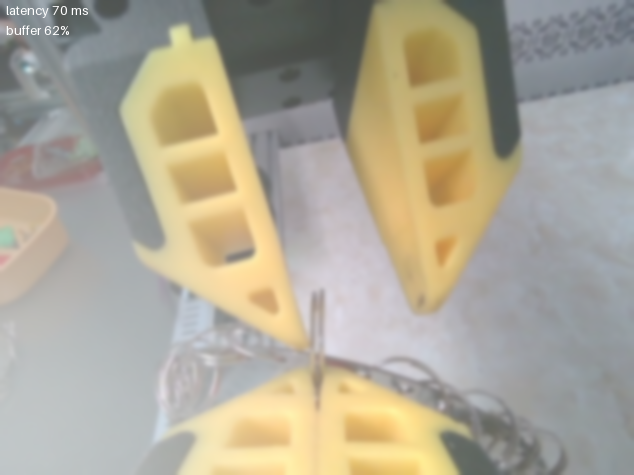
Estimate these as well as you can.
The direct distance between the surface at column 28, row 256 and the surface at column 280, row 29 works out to 54cm.
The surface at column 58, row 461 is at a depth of 35cm.
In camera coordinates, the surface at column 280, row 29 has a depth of 10cm.
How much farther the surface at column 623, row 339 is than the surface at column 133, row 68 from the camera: 28cm.
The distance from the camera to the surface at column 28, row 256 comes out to 50cm.
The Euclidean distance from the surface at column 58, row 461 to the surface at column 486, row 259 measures 47cm.
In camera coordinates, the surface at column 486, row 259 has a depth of 44cm.
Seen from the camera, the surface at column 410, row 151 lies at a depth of 8cm.
